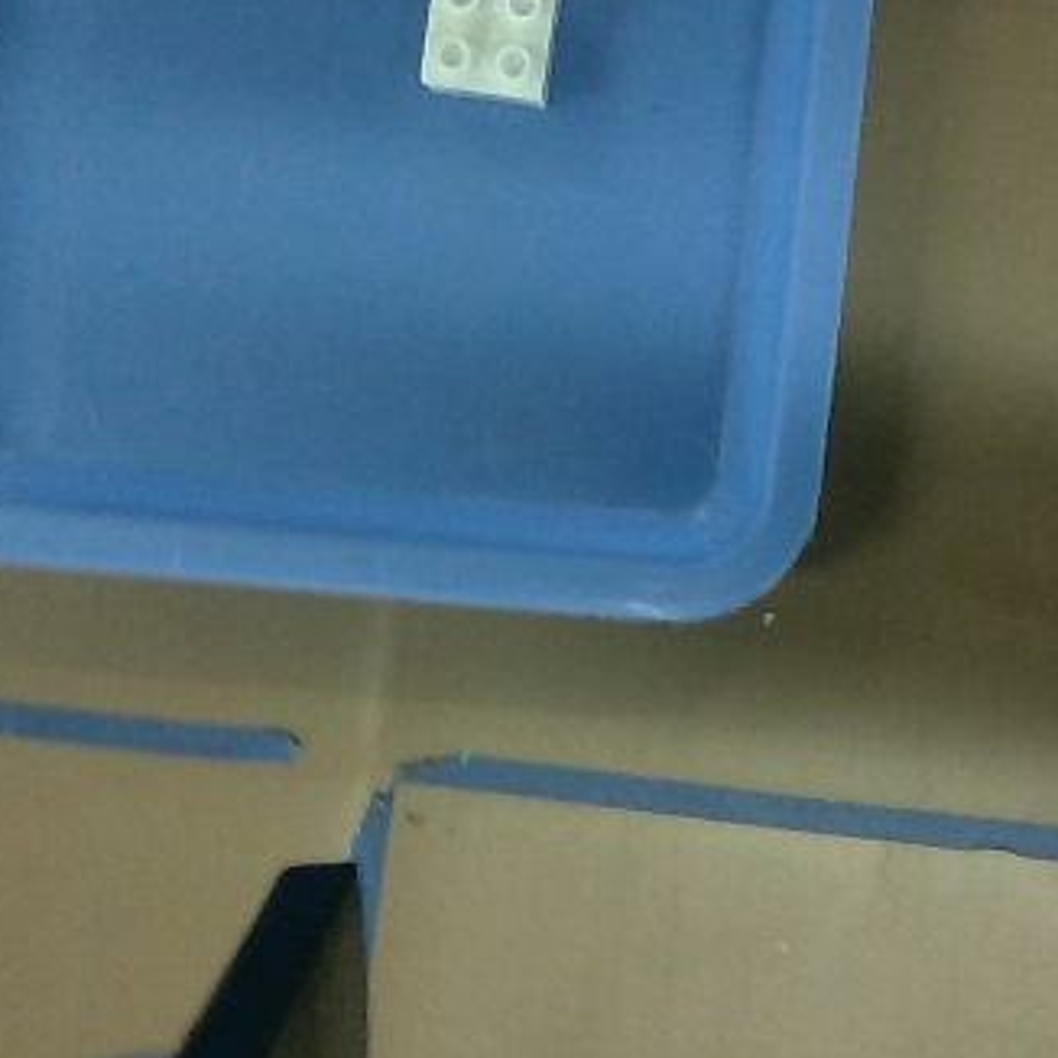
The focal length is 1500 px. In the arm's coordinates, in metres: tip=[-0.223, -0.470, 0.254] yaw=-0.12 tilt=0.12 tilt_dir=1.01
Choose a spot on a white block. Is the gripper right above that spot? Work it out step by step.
White block: at (491, 17)
Where the gripper would land: (722, 557)
Offset right in the image ≈ -0.057 m
Offset up in the image ≈ 0.142 m
Image right, in the arm's axes = (cos(yaw), sin(yaw)) = (cos(-0.12), sin(-0.12)) = (0.993, -0.120)
Image up, in the arm's axes = (-sin(yaw), cos(yaw)) = (0.120, 0.993)
Move = offset right × image right + offset up × image up = -0.057 × (0.993, -0.120) + 0.142 × (0.120, 0.993) = (-0.040, 0.148) m
Target = tip + move = (-0.223, -0.470) + (-0.040, 0.148) = (-0.263, -0.322) m
Distance to move = √((-0.040)² + 0.148²) = 0.153 m
Lined up (within 0.02 m)? 0.153 ≥ 0.02, so no
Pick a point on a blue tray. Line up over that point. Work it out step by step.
Blue tray: at (173, 293)
Where the gripper would land: (722, 557)
Offset right in the image ≈ -0.148 m
Offset up in the image ≈ 0.073 m
Image right, in the arm's axes = (cos(yaw), sin(yaw)) = (cos(-0.12), sin(-0.12)) = (0.993, -0.120)
Image up, in the arm's axes = (-sin(yaw), cos(yaw)) = (0.120, 0.993)
Move = offset right × image right + offset up × image up = -0.148 × (0.993, -0.120) + 0.073 × (0.120, 0.993) = (-0.138, 0.090) m
Target = tip + move = (-0.223, -0.470) + (-0.138, 0.090) = (-0.361, -0.380) m
Distance to move = √((-0.138)² + 0.090²) = 0.165 m
Lined up before the move (within 0.02 m)? 0.165 ≥ 0.02, so no
